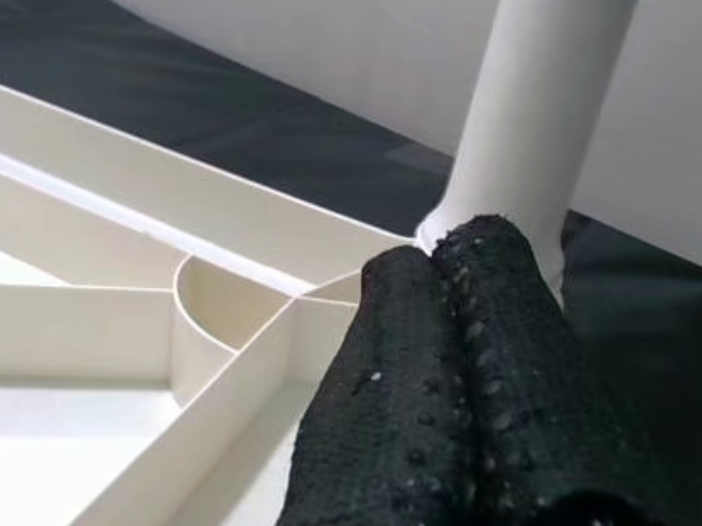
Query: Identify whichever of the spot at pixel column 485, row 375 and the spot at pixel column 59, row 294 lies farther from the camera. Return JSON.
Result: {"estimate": "spot at pixel column 59, row 294"}
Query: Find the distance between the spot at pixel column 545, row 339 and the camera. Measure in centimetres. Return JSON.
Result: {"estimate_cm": 6.6}
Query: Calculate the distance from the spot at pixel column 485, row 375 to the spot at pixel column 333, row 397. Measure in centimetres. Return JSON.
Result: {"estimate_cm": 1.4}
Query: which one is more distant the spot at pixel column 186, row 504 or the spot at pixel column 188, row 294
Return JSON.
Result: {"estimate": "spot at pixel column 188, row 294"}
